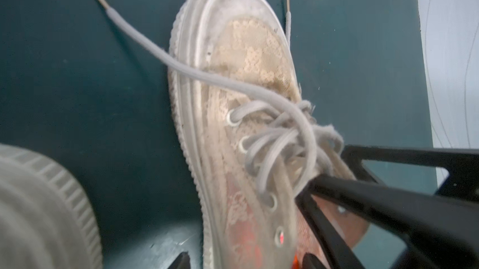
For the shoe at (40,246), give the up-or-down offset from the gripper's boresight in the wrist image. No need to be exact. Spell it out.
up three centimetres
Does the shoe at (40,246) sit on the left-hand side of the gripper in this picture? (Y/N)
Y
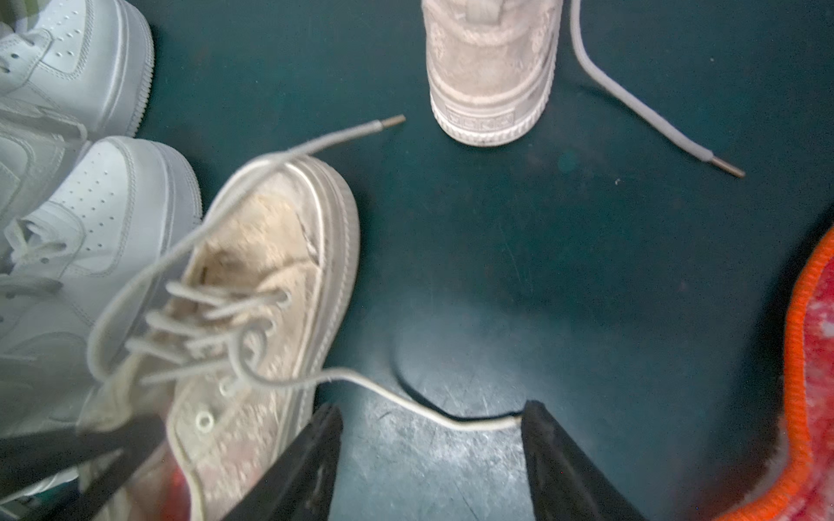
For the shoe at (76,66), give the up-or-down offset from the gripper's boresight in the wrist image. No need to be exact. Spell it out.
up eleven centimetres
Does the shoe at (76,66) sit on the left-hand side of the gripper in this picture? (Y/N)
Y
